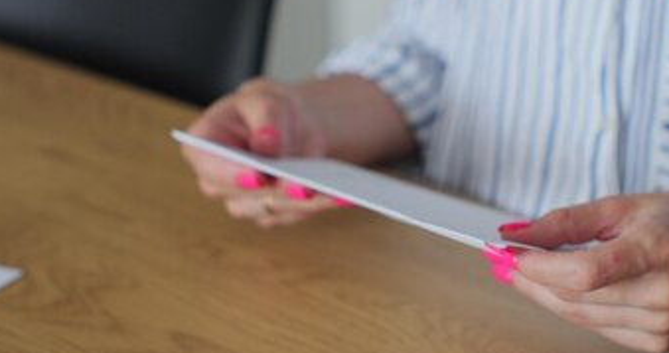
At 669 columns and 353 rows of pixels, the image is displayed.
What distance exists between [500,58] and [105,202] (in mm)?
339

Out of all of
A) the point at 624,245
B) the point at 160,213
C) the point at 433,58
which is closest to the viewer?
the point at 624,245

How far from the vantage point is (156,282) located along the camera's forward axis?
3.00ft

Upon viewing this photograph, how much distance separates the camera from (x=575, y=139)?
1.13 metres

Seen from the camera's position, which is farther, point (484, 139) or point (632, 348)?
point (484, 139)

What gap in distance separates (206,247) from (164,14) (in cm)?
52

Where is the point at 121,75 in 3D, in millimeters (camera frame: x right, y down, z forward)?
(-213, -101, 1484)

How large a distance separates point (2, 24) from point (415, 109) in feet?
1.74

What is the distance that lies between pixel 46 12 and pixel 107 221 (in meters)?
0.56

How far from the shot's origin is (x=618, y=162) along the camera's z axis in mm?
1093

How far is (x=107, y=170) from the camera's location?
1094 mm

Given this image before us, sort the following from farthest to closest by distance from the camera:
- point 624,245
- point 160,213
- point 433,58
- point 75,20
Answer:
1. point 75,20
2. point 433,58
3. point 160,213
4. point 624,245

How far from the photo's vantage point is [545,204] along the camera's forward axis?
1155 millimetres

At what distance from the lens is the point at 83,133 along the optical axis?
1169mm

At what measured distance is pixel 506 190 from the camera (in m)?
1.18

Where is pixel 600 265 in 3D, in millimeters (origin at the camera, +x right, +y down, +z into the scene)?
(138, 46, 747)

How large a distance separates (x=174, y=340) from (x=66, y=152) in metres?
0.33

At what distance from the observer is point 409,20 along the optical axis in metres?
1.26

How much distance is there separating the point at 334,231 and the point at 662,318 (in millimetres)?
279

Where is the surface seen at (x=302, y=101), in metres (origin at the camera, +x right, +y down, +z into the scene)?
(-0.02, -0.06, 1.12)

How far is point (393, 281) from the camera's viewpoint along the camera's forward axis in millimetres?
914

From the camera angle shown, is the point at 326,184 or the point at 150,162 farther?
the point at 150,162
